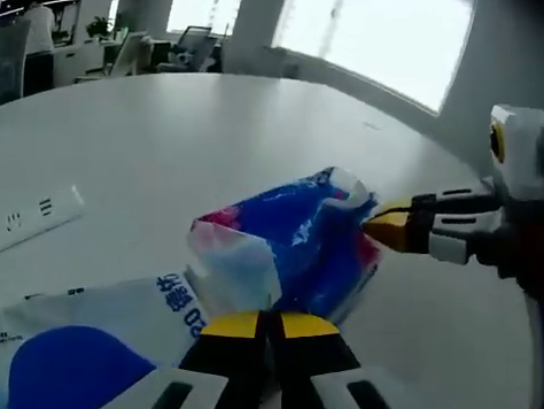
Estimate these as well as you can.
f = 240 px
Question: Guess how far the surface at (311, 9) is from the lens.
Answer: Approximately 172.3 cm

Question: How far do you reckon the surface at (360, 23) is from the surface at (132, 325)?
Answer: Approximately 225.4 cm

Question: Give the depth of the surface at (219, 392) relative to the camera.
Answer: Approximately 5.0 cm

Question: camera to the surface at (173, 263) distance pls
Answer: Approximately 16.7 cm

